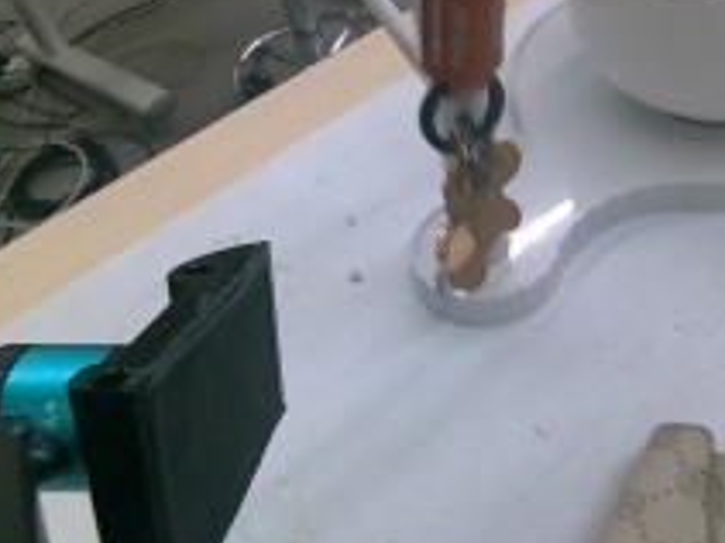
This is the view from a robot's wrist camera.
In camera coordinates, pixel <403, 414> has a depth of 25.8 centimetres.
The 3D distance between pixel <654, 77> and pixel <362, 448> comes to 17.4 centimetres.
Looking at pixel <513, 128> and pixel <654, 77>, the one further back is pixel <513, 128>.
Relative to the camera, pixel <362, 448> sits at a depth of 25.4 centimetres.
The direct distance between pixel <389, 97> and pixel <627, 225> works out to 14.7 centimetres.
